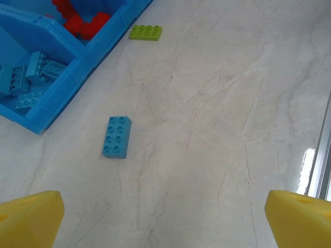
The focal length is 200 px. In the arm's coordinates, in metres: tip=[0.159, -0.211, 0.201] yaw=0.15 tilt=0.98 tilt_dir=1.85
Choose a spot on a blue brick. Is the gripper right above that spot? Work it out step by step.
Blue brick: pixel (117, 137)
Spot straight below the gripper: (192, 224)
Offset right in the picture ≈ -0.101 m
Offset up in the picture ≈ 0.118 m
Picture right, in the arm's axes = (cos(yaw), sin(yaw)) = (cos(0.15), sin(0.15)) = (0.989, 0.149)
Picture up, in the arm's axes = (-sin(yaw), cos(yaw)) = (-0.149, 0.989)
Move = offset right * picture right + offset up * picture up = -0.101 * (0.989, 0.149) + 0.118 * (-0.149, 0.989) = (-0.117, 0.102) m
New position = tip + move = (0.159, -0.211) + (-0.117, 0.102) = (0.042, -0.109) m
Distance to move = sqrt((-0.117)^2 + 0.102^2) = 0.155 m
Lined up (within 0.02 m)? 0.155 >= 0.02, so no
